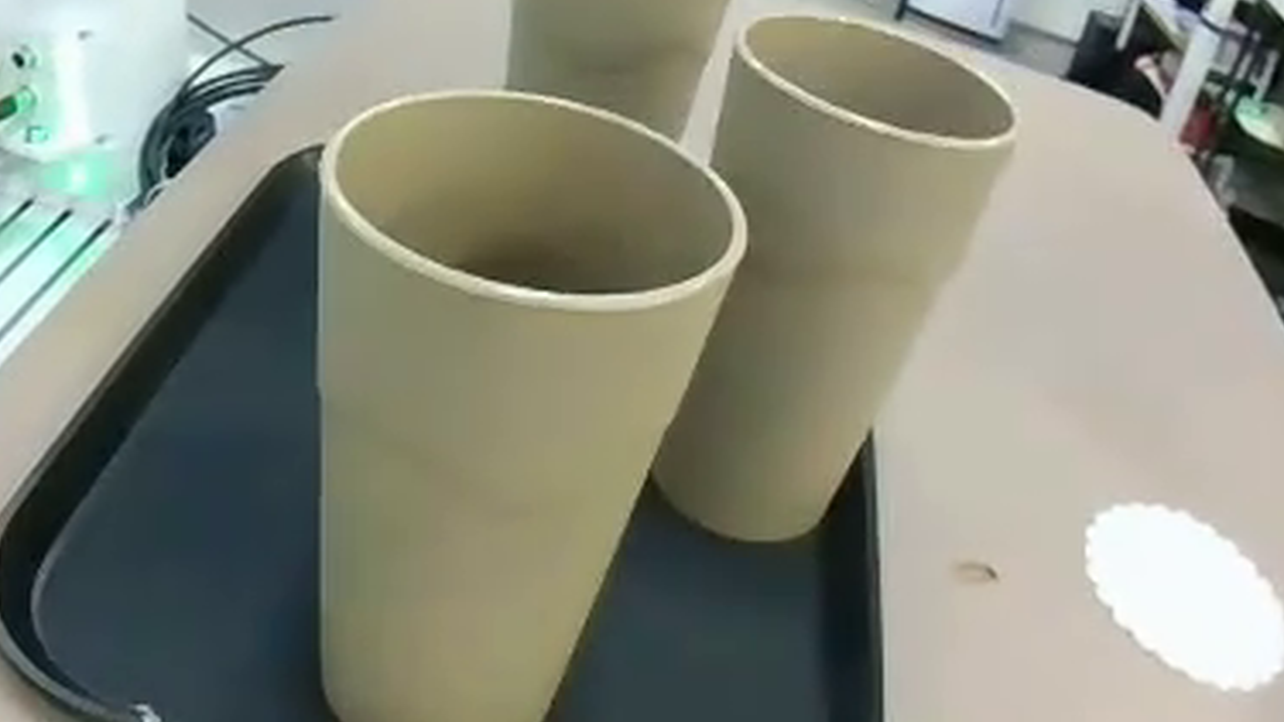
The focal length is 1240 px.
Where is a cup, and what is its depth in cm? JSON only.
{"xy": [508, 395], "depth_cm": 22.8}
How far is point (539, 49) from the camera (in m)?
0.447
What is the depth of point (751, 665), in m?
0.367
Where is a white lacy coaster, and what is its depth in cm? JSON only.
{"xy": [1179, 590], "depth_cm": 42.8}
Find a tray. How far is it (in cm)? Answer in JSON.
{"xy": [152, 556], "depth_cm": 36.5}
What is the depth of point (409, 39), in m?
0.700
